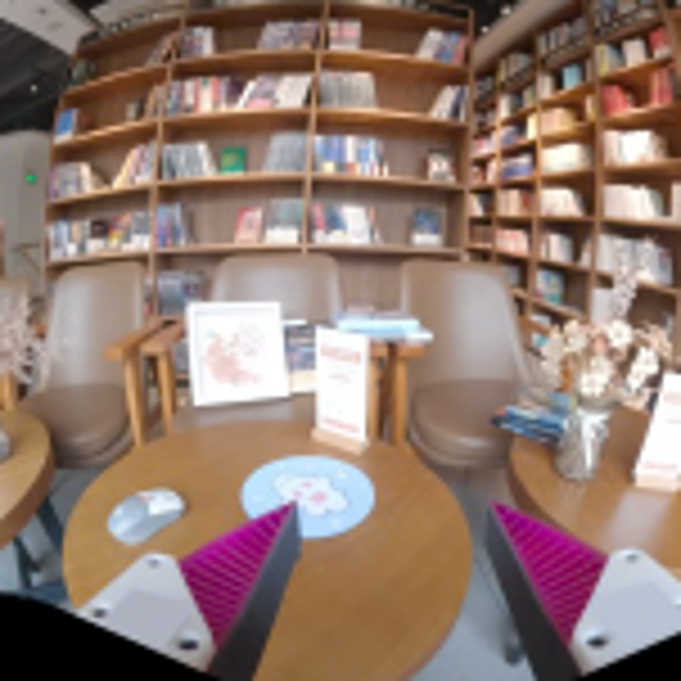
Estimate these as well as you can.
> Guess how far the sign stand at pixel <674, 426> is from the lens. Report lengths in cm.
48.7
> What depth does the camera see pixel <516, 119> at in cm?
308.7
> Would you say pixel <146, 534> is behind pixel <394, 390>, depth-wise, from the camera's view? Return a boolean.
False
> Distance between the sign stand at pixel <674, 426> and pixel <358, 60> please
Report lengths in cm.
222.1
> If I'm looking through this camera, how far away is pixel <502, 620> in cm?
97.8
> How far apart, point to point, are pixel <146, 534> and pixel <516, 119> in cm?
404.6
